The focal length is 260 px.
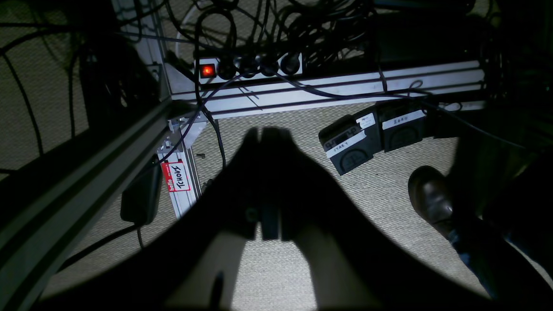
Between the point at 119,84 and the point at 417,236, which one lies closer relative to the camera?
the point at 119,84

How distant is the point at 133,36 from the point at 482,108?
0.700 meters

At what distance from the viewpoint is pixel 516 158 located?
2.098 feet

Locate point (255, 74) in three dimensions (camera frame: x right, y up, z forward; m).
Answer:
(-0.041, 0.163, 0.526)

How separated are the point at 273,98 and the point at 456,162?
21.20 inches

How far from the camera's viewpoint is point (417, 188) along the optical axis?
693 mm

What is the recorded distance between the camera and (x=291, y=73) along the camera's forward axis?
533 mm

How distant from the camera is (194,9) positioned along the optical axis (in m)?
0.500

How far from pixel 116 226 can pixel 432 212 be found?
0.877 metres

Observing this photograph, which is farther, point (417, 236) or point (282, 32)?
point (417, 236)

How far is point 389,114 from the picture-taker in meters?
0.579

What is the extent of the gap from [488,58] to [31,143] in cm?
109.3

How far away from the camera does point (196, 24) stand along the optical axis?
1.666 feet

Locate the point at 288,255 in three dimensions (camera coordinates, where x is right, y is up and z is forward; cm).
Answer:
(3.8, -31.0, 80.1)

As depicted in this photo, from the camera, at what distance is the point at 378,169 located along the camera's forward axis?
2.260 ft

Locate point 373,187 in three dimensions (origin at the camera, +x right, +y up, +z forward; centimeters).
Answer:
(26.4, -8.8, 71.2)

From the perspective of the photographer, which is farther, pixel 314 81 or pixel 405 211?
pixel 405 211

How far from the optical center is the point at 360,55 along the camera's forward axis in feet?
1.739

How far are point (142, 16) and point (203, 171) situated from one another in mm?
336

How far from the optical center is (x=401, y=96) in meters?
0.545

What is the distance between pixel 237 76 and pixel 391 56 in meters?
0.308
